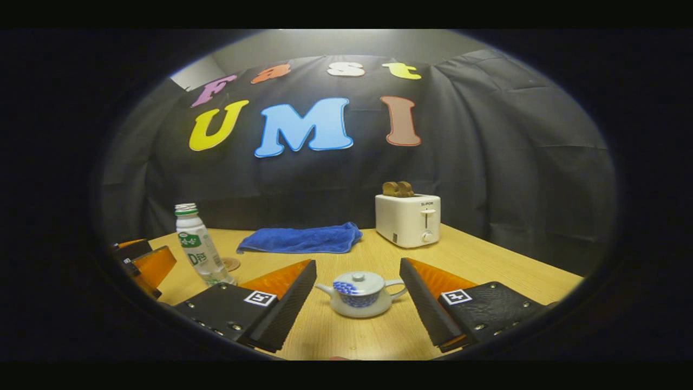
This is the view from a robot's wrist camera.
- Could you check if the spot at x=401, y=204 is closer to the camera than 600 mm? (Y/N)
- Y.
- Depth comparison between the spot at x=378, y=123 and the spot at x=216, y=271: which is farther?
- The spot at x=378, y=123.
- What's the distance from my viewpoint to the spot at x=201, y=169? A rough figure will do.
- 534 mm.
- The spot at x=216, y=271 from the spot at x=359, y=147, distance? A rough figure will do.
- 580 mm.
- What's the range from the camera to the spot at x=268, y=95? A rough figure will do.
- 574 mm.
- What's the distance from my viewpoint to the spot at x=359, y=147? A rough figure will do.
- 589 mm.
